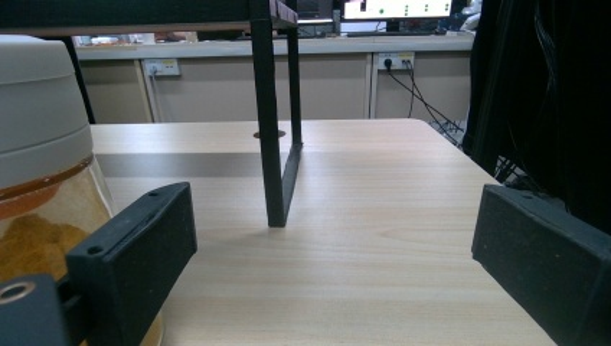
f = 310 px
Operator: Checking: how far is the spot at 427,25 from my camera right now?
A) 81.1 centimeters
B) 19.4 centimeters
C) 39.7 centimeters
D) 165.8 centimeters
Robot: D
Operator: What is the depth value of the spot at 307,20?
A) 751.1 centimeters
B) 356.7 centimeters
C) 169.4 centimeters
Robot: C
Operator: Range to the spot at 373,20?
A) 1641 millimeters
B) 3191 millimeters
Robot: A
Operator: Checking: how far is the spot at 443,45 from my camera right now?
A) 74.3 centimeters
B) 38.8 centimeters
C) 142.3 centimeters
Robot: C
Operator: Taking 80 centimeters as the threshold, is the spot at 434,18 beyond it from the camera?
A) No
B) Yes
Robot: B
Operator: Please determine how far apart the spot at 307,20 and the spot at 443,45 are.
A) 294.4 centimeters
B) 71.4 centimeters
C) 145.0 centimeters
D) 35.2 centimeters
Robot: B
